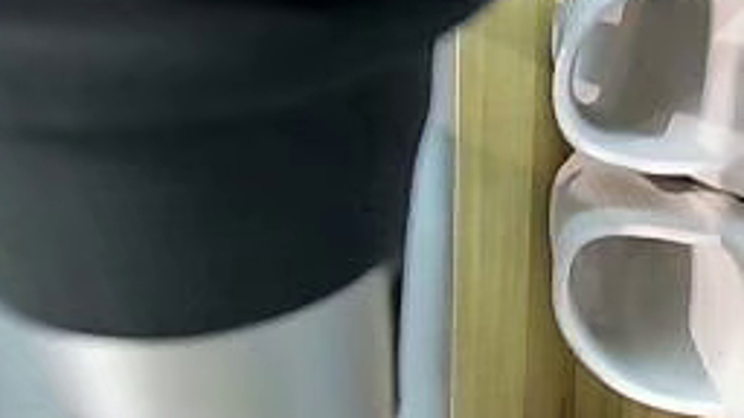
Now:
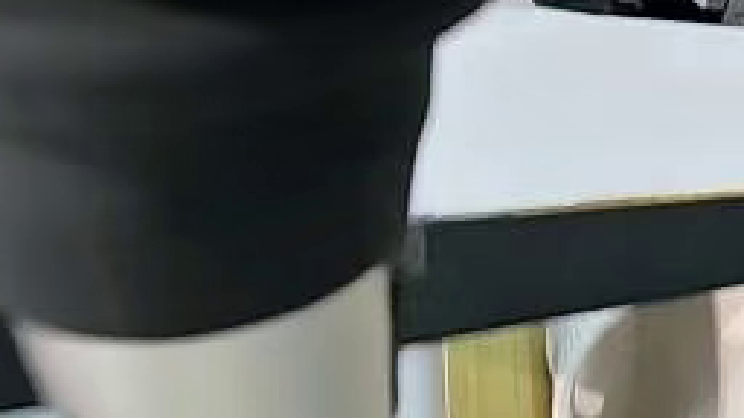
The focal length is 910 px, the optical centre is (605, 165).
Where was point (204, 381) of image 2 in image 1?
on the gripper
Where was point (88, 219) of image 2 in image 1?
on the gripper
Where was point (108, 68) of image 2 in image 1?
on the gripper
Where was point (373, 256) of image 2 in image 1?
on the gripper
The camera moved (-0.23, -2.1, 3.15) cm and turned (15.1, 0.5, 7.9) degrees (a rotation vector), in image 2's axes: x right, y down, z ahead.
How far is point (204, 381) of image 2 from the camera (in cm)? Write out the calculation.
Match in image 1: it moves with the camera, so can't triangulate
Depth ≈ 5.3 cm
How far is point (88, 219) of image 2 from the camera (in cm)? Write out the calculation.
Match in image 1: it moves with the camera, so can't triangulate
Depth ≈ 4.7 cm
